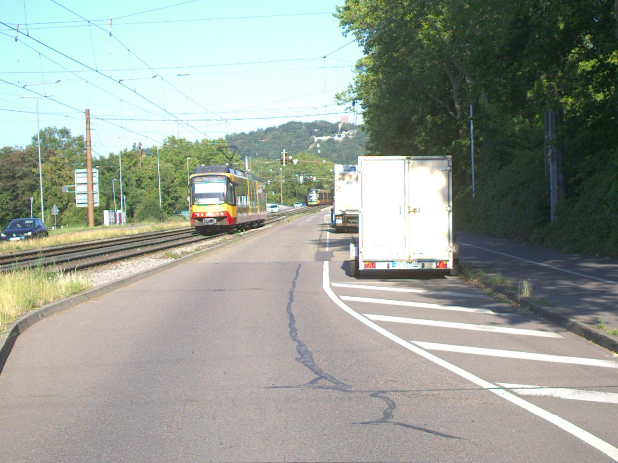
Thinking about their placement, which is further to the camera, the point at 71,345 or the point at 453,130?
the point at 453,130

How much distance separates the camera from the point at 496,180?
55.8 m

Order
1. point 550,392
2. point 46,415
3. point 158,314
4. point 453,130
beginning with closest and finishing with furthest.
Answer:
1. point 46,415
2. point 550,392
3. point 158,314
4. point 453,130

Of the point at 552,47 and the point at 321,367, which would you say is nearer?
the point at 321,367

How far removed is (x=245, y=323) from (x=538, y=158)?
111ft

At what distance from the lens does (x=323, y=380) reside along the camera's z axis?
38.2 feet

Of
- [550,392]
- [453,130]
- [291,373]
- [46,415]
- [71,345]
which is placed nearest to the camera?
[46,415]

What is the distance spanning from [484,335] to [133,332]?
432 cm

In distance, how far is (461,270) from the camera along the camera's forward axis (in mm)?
28519

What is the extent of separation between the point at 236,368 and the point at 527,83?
90.4 feet

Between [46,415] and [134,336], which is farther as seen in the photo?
[134,336]

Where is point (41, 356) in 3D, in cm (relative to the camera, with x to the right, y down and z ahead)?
(-277, 129, 1367)

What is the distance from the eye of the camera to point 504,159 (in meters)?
56.0

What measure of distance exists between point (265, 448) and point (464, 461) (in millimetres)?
1345

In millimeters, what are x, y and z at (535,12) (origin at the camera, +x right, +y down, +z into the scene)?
(5605, -5412, 32797)

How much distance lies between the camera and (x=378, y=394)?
10754 millimetres

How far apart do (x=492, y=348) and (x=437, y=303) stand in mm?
6477

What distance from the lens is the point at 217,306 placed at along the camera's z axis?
20.5m

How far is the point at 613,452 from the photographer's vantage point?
815 cm

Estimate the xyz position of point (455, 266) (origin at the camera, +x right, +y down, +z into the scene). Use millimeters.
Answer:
(2994, 707, 26973)

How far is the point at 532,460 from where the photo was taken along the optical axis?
315 inches

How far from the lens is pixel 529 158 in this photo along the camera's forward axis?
51.6 m

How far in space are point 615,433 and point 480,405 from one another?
1.45m
